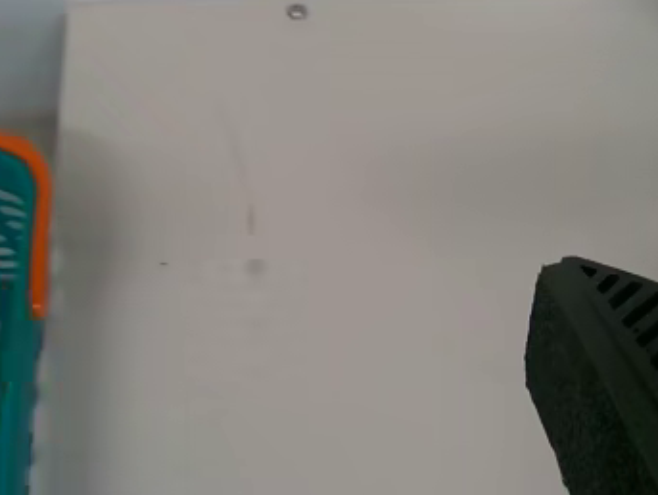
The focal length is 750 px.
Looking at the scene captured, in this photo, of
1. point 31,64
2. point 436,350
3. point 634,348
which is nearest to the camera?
point 634,348

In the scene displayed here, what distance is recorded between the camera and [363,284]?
46.7 centimetres

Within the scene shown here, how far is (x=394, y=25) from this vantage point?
1.823 ft

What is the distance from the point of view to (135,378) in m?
0.434

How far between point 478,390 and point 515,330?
45 millimetres

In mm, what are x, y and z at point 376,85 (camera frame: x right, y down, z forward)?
(34, -116, 532)

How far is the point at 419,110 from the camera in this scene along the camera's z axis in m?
0.524

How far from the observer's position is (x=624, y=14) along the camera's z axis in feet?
1.880

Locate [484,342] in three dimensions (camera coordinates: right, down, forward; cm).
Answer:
(9.3, 5.7, 45.7)

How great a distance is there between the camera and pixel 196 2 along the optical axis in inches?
21.79

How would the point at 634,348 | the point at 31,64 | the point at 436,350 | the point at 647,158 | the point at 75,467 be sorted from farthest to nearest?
the point at 31,64, the point at 647,158, the point at 436,350, the point at 75,467, the point at 634,348

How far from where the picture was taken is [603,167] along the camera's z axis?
1.688 feet

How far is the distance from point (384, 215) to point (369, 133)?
2.52 inches

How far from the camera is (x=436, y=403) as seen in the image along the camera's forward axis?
43.9 centimetres

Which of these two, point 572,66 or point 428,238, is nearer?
point 428,238

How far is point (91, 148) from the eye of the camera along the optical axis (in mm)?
496

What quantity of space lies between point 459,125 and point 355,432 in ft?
0.736

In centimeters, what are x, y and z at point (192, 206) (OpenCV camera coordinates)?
(-8.8, -2.7, 48.3)

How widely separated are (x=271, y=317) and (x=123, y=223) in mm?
114

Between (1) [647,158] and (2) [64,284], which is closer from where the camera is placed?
(2) [64,284]

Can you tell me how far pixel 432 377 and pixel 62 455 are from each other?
214 mm

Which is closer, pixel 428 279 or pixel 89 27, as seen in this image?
pixel 428 279

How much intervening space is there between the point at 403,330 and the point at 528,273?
90 millimetres
